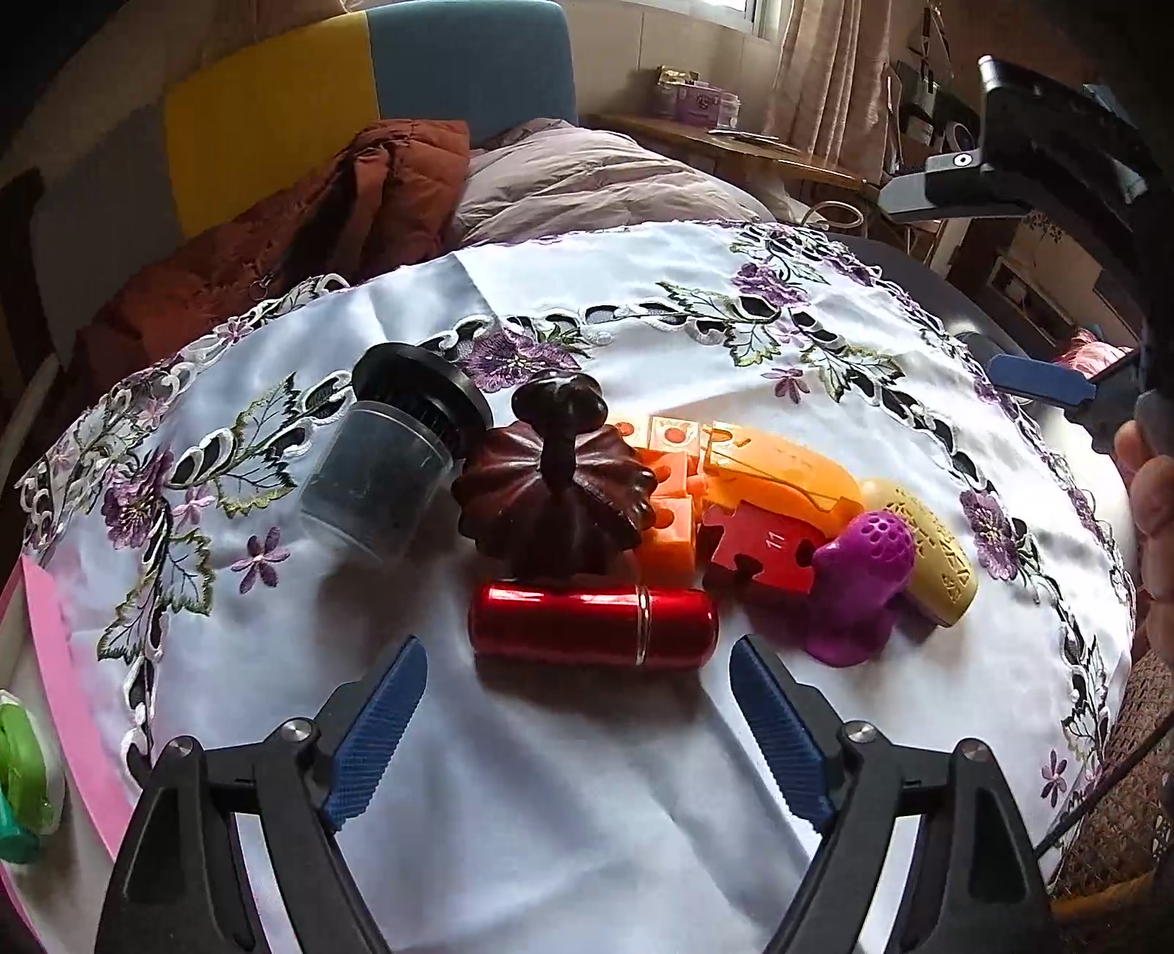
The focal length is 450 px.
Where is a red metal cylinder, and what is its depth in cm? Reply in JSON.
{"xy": [646, 627], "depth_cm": 12.5}
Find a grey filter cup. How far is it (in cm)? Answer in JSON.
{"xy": [417, 415], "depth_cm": 13.7}
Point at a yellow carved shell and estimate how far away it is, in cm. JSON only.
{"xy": [943, 584], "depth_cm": 13.3}
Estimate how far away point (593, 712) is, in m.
0.128
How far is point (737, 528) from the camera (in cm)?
15.3
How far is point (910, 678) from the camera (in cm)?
13.2
